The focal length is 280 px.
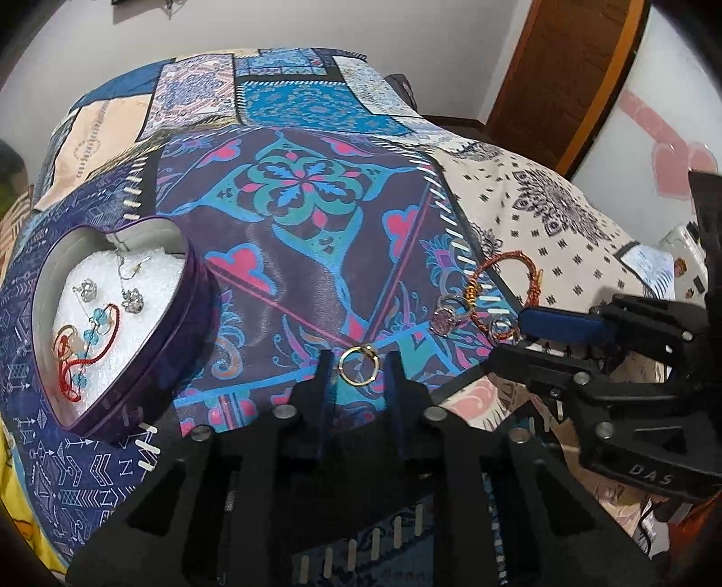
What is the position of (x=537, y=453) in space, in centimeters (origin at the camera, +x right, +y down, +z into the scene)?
(4.8, 4.4, 5.5)

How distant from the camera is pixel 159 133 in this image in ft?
0.724

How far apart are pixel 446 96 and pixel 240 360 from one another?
200.5cm

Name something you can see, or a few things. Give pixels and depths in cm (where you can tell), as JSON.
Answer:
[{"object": "patchwork-print bed cover", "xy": [293, 252], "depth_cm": 13.4}, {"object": "heart-shaped purple tin", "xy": [135, 316], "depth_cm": 8.1}, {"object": "thin gold ring", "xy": [358, 365]}, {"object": "purple stone", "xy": [445, 316], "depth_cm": 14.8}]

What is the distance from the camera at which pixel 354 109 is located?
412 millimetres

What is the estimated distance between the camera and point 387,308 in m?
0.141

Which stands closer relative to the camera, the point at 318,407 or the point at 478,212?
the point at 318,407

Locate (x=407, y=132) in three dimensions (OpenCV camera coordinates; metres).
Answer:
(0.070, -0.246, 0.376)

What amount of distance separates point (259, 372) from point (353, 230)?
3.41 inches

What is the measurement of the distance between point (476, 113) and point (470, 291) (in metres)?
2.200

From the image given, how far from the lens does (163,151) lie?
0.470 feet

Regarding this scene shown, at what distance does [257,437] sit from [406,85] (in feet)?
5.204

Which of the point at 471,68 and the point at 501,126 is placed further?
the point at 501,126

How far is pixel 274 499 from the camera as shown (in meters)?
0.046

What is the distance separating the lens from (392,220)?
15.7 cm

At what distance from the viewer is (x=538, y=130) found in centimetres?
130.4

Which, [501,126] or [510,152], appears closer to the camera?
[510,152]

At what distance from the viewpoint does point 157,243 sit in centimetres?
9.7
